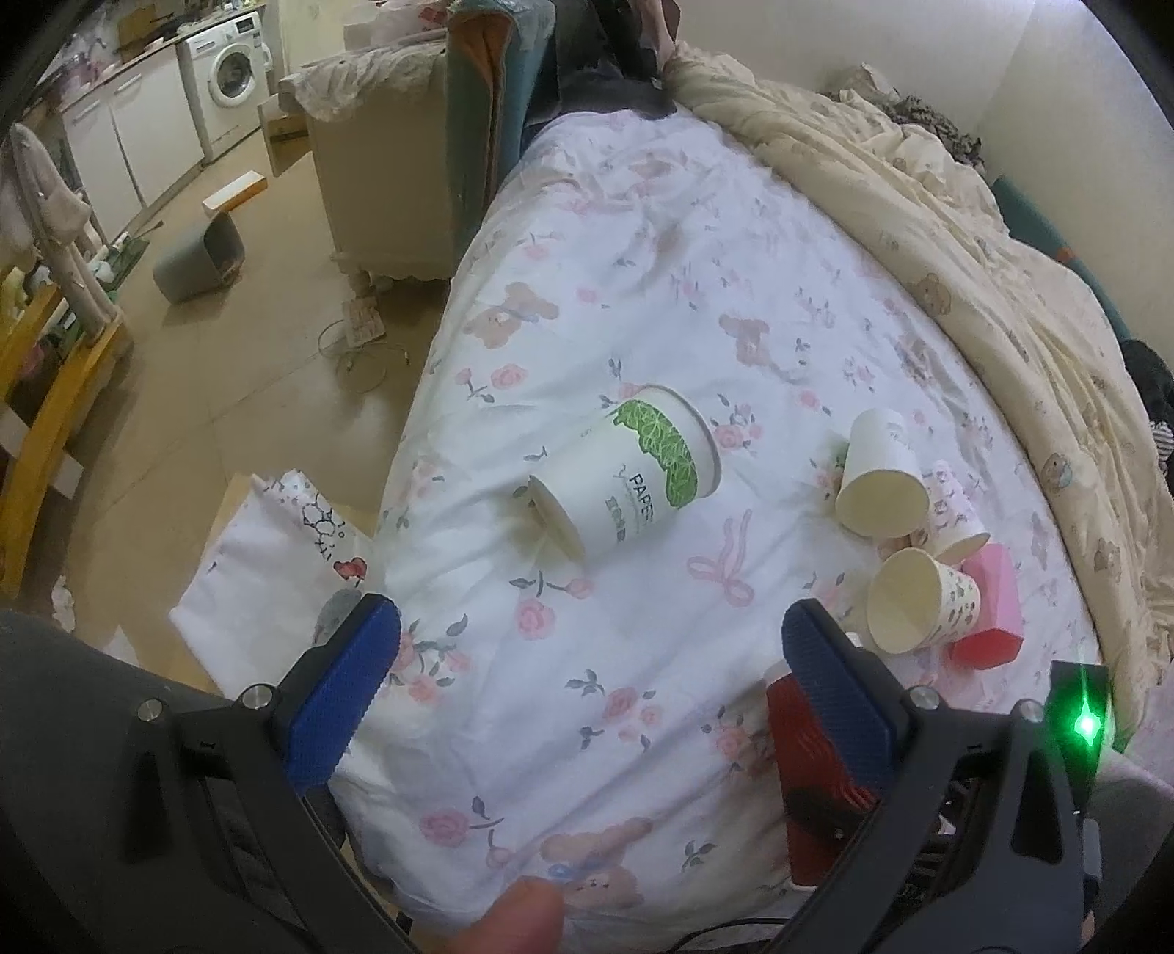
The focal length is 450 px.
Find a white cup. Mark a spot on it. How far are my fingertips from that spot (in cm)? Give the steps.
Where the fingertips would meet: pixel (589, 588), depth ≈ 13.1 cm
White cup: pixel (650, 459), depth ≈ 21.1 cm
Ahead = object depth - fingertip depth = 21.1 - 13.1 = 8.0 cm
Right of the fingertips ≈ 2.9 cm
Down from the fingertips ≈ -4.0 cm
Straight-line distance = sqrt(ahead^2 + right^2 + down^2) = sqrt(8.0^2 + 2.9^2 + (-4.0)^2) = 9.4 cm
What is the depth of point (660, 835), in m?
0.169
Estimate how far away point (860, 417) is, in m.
0.306
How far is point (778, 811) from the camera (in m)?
0.184
